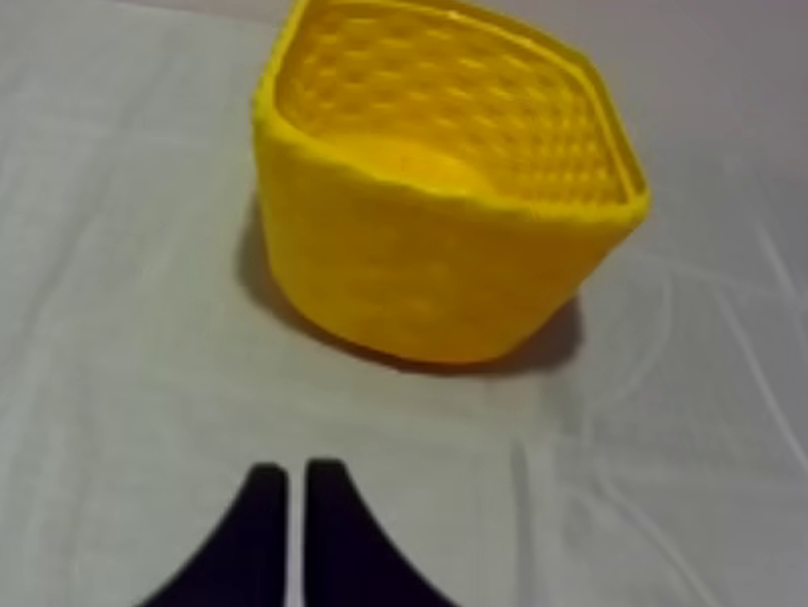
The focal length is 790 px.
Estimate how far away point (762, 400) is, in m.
0.415
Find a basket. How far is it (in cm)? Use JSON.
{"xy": [410, 138], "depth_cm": 49.9}
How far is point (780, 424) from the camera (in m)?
0.403
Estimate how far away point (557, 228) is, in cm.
29.8
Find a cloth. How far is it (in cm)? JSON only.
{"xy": [678, 495], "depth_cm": 35.3}
